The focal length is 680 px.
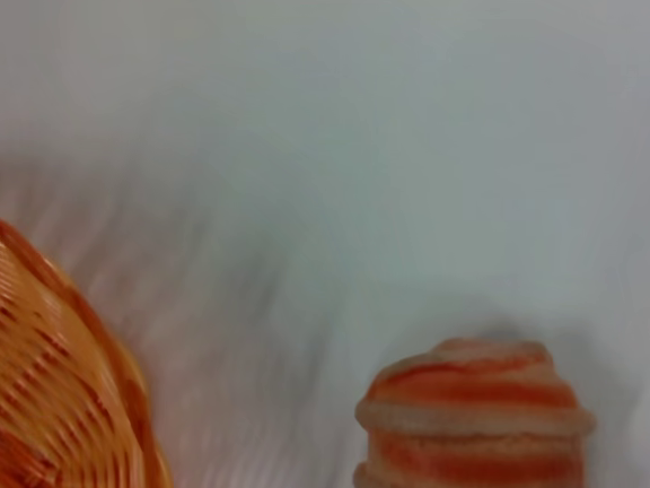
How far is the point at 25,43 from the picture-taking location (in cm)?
24.0

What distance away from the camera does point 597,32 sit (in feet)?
0.688

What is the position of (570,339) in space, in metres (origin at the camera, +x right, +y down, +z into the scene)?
(0.072, 0.028, 0.201)

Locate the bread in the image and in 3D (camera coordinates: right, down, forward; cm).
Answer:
(476,434), at (3.7, 4.6, 16.5)

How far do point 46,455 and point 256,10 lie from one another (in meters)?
0.157

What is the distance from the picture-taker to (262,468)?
0.691ft

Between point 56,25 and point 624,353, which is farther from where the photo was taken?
point 56,25

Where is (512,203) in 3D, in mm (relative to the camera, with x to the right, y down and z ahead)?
(57, -12, 208)

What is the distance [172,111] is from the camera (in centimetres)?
22.9

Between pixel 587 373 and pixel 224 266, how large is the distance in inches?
4.51

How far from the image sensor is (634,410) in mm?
195

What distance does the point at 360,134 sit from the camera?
218 millimetres

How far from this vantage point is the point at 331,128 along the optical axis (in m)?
0.220

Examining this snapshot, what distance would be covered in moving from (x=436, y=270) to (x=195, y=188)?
3.24 inches

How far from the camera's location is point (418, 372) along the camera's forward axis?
180 millimetres

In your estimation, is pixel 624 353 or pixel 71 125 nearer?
pixel 624 353

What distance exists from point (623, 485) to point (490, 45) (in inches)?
5.32
